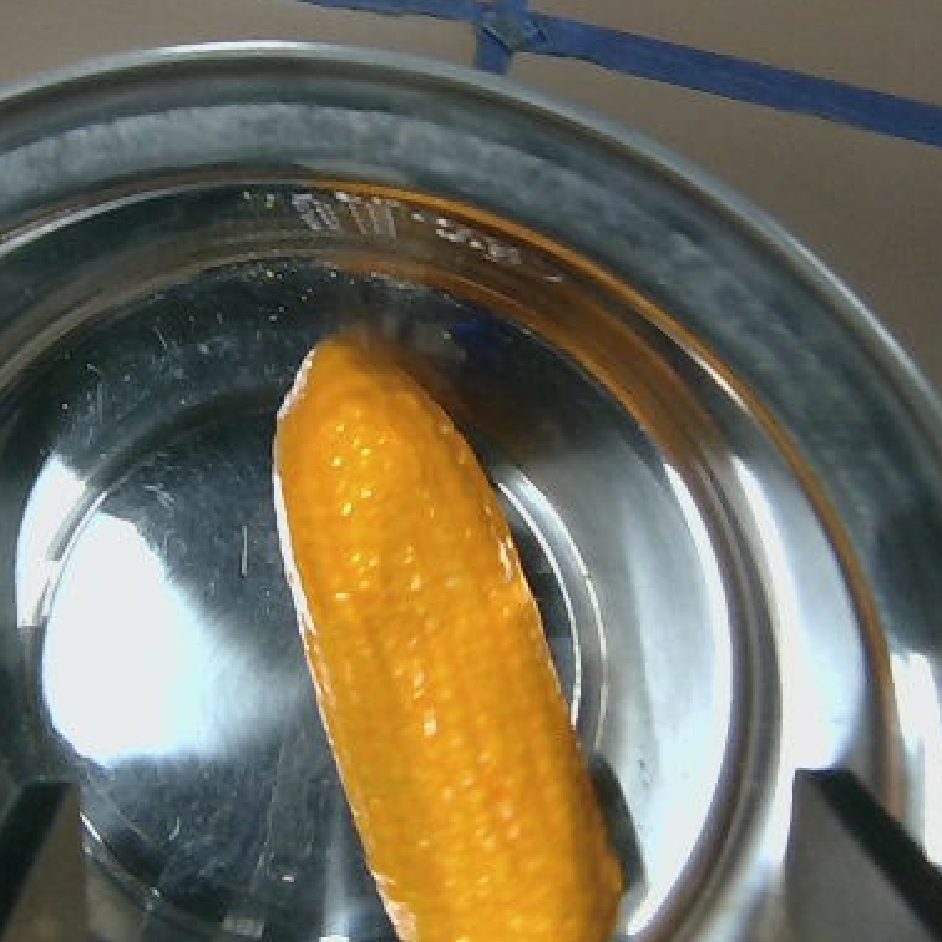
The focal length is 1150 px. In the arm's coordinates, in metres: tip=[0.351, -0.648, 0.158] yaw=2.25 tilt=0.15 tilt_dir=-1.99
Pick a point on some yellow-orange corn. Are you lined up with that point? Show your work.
Yellow-orange corn: at (494, 868)
Spot straight below the gripper: (428, 691)
Offset right in the image ≈ 0.013 m
Offset up in the image ≈ -0.036 m
Image right, in the arm's axes = (cos(yaw), sin(yaw)) = (cos(2.25), sin(2.25)) = (-0.628, 0.778)
Image up, in the arm's axes = (-sin(yaw), cos(yaw)) = (-0.778, -0.628)
Move = offset right × image right + offset up × image up = 0.013 × (-0.628, 0.778) + (-0.036) × (-0.778, -0.628) = (0.020, 0.033) m
Target = tip + move = (0.351, -0.648) + (0.020, 0.033) = (0.371, -0.615) m
Length of the move = √(0.020² + 0.033²) = 0.039 m
Lined up (within 0.02 m)? 0.039 ≥ 0.02, so no
